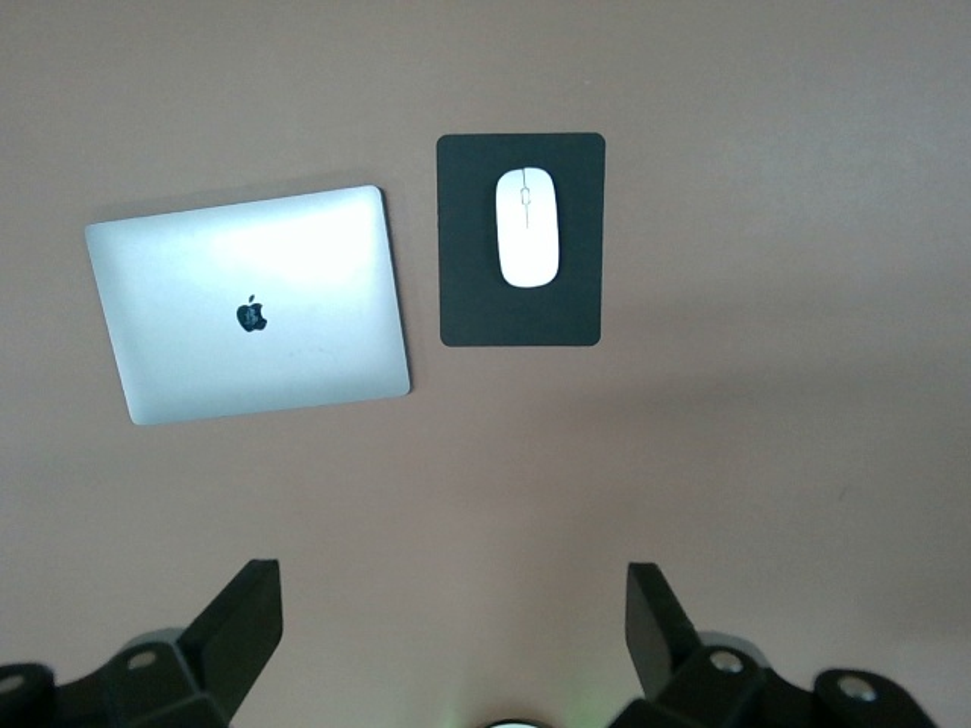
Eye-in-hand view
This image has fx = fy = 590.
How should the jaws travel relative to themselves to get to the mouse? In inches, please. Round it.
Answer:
You'd move 2 inches right, 6 inches up and 16 inches forward.
